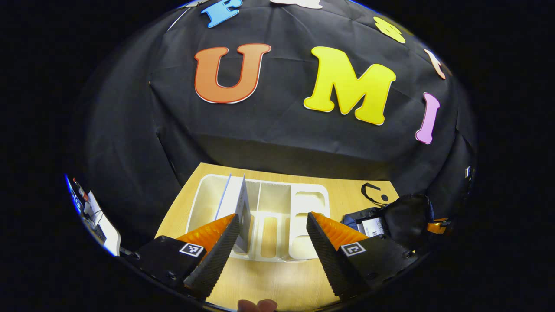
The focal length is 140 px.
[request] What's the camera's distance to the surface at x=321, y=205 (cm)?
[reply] 30.6 cm
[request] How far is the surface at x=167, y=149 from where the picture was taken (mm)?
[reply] 535 mm
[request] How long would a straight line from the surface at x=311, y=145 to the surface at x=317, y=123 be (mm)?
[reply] 102 mm
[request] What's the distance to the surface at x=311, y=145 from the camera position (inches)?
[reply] 20.3 in
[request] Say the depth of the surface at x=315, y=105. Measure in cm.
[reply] 42.0 cm
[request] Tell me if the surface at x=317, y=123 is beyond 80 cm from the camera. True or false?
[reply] False
